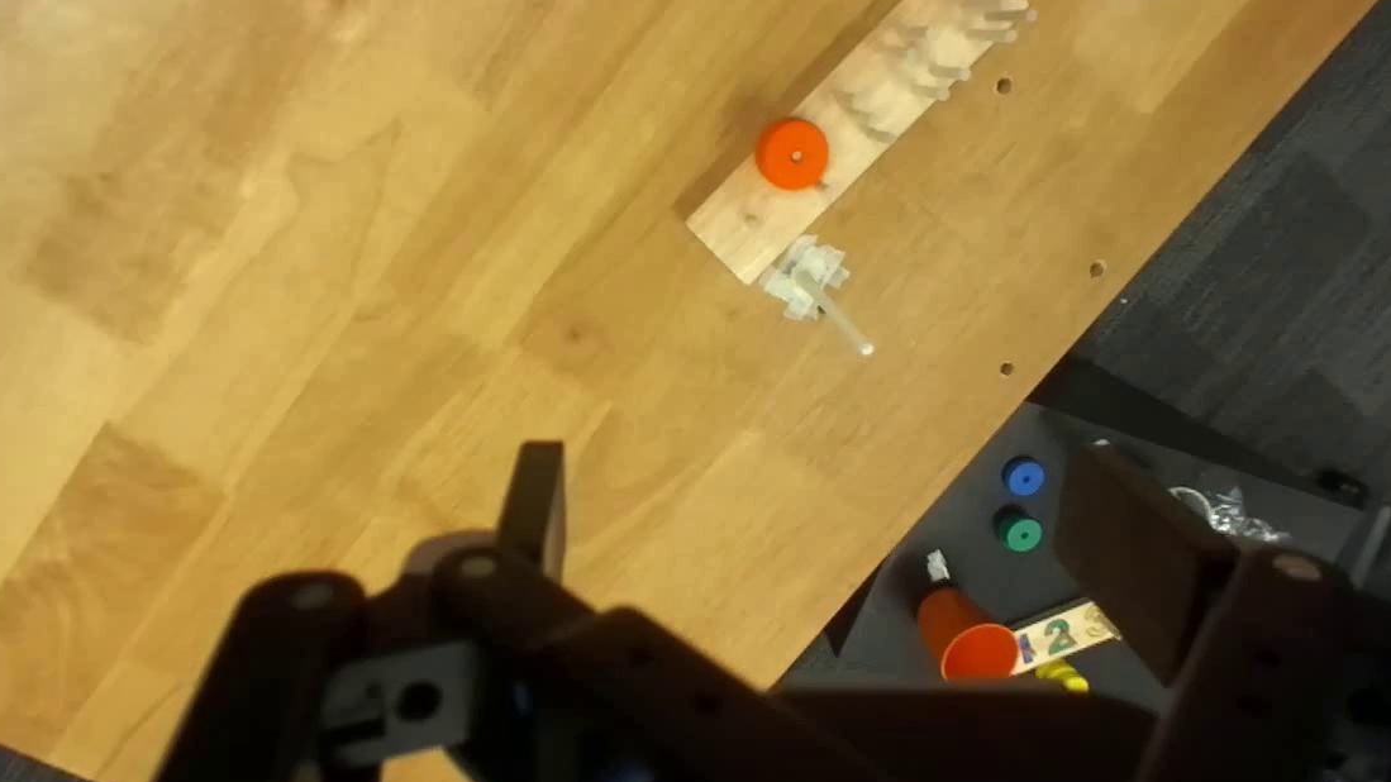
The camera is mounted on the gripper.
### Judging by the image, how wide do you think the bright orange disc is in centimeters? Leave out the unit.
3.9

